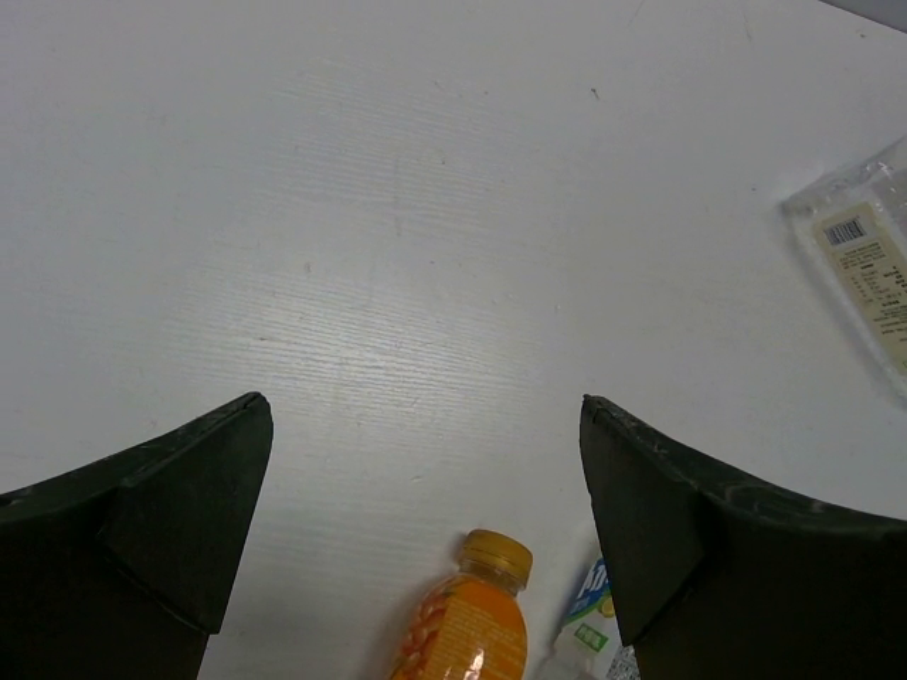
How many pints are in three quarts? There are six pints in three quarts.
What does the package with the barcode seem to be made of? It seems to be made of clear plastic.
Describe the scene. Two dark gripper jaws are open over a pale, scuffed surface. An orange bottle and part of another bottle with a blue and green label are at the bottom. A clear package with a beige barcode label is at the right edge.
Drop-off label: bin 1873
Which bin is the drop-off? Bin 1873
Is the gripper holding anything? No, its jaws are open with nothing gripped between them.
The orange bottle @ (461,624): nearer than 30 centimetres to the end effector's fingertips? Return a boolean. True
